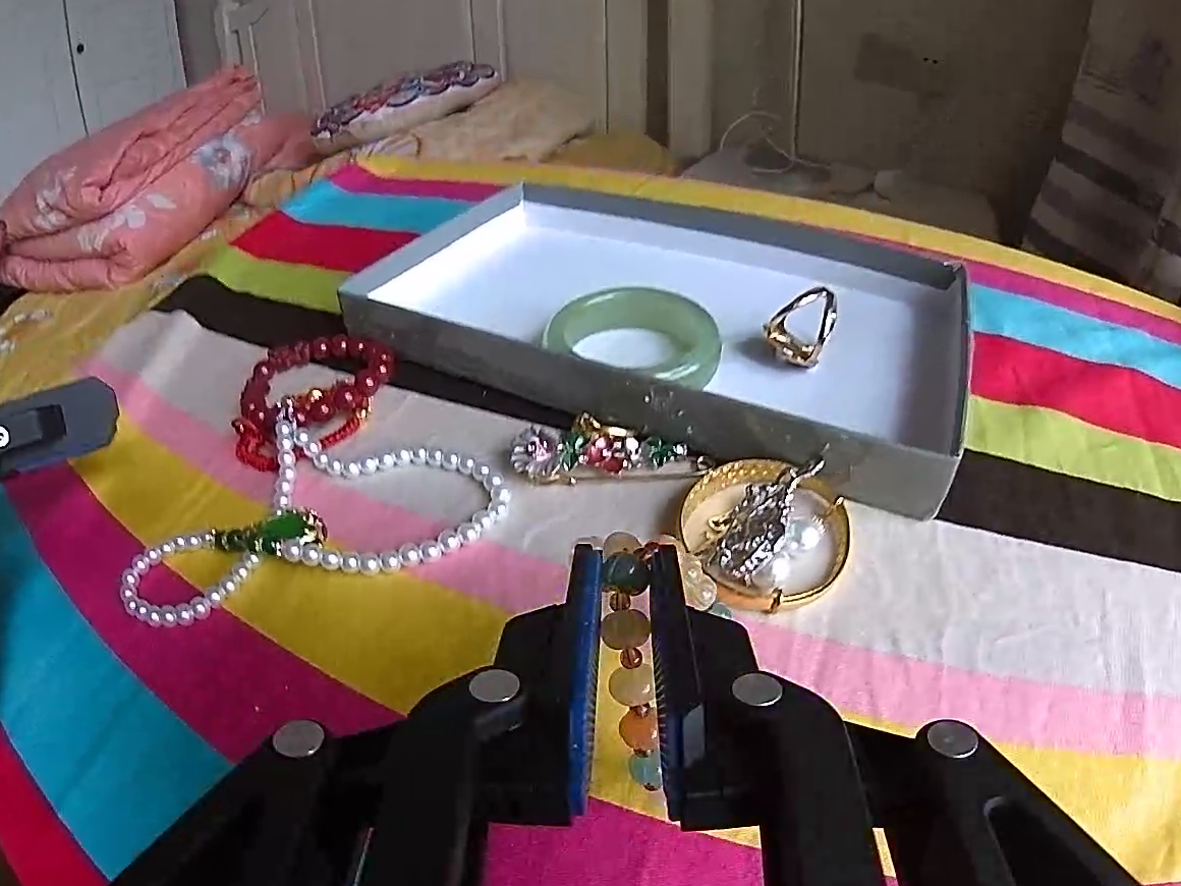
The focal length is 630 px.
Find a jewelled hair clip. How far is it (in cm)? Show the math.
Position in the image: (594, 450)
Edges: (511, 451), (678, 443)
Span in pixels = √((678 − 511)² + (451 − 443)²) = 167 px
Physical span ≈ 6.3 cm
Distance from the camera = focal length × physical span / span in pixels = 630 × 6.3 / 167 = 23.8 cm
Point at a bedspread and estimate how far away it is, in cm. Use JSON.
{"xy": [1136, 593], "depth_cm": 17.1}
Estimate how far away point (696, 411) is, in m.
0.23
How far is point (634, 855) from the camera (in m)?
0.13
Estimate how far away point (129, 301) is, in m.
0.79
